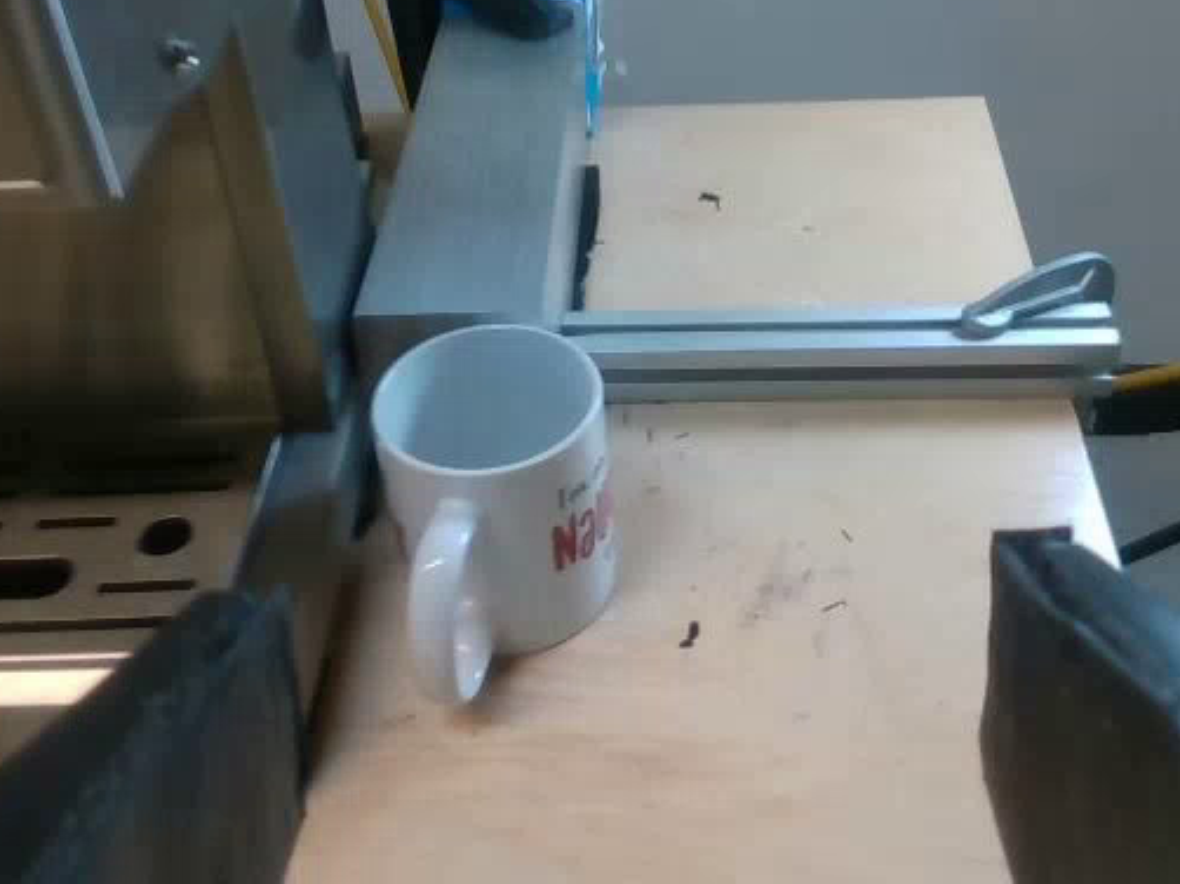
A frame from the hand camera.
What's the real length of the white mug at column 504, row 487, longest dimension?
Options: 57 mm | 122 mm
122 mm
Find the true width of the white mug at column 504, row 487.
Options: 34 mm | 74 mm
74 mm
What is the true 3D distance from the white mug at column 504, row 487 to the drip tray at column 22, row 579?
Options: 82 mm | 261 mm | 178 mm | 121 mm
178 mm
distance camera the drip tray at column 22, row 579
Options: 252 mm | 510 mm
510 mm
